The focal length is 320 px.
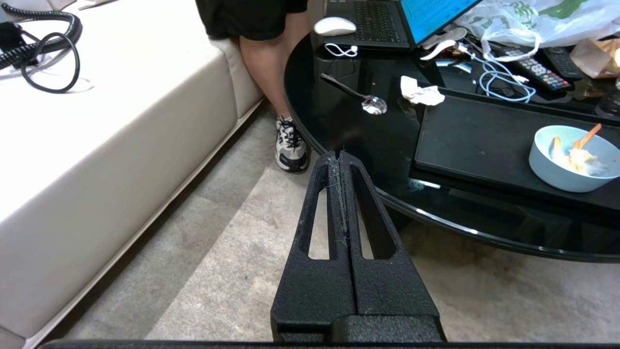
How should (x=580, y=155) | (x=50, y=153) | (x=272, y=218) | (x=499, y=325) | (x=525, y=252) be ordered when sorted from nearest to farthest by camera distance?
1. (x=525, y=252)
2. (x=580, y=155)
3. (x=50, y=153)
4. (x=499, y=325)
5. (x=272, y=218)

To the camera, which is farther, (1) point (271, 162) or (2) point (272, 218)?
(1) point (271, 162)

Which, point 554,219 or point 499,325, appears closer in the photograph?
point 554,219

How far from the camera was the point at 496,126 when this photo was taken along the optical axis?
59.5cm

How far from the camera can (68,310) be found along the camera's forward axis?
722 mm

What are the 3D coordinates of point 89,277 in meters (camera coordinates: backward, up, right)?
(-0.739, -0.222, -0.518)

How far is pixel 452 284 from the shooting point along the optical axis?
850 mm

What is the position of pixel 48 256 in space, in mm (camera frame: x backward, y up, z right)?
(-611, -142, -509)

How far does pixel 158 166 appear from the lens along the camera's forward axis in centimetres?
83.1

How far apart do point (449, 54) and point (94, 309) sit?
1.166 meters

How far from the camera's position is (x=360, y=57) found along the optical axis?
0.808 m

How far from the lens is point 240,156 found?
4.004 ft

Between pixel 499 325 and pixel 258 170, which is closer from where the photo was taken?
pixel 499 325

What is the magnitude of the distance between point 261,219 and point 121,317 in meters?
0.460

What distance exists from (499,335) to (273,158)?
0.878 meters

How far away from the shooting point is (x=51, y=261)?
2.033ft

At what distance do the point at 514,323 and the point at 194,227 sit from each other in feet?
3.048

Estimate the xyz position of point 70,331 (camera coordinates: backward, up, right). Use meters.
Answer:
(-0.815, -0.384, -0.619)

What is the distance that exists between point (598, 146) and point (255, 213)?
858mm

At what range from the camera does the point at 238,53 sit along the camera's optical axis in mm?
1028

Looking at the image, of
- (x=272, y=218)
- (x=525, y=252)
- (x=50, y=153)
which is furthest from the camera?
(x=272, y=218)

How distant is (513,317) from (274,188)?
2.539 ft

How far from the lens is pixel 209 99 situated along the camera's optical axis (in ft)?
3.154
